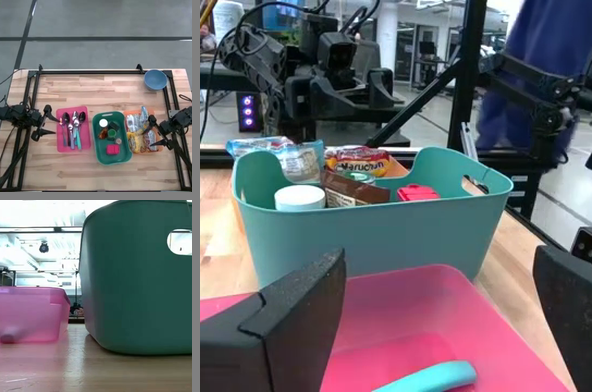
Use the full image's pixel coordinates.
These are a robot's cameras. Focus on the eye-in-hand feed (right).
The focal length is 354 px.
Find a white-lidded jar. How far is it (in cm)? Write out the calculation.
Pixel: (299, 198)
Endpoints: (274, 198), (325, 198)
Apparent size = 325 − 274 = 51 px
True size ≈ 4.5 cm
Distance from the camera = focal length × true size ÷ apparent size = 354 × 4.5 ÷ 51 = 31.2 cm
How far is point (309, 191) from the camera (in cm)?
33.4
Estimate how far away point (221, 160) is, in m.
0.681
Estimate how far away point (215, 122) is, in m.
3.678
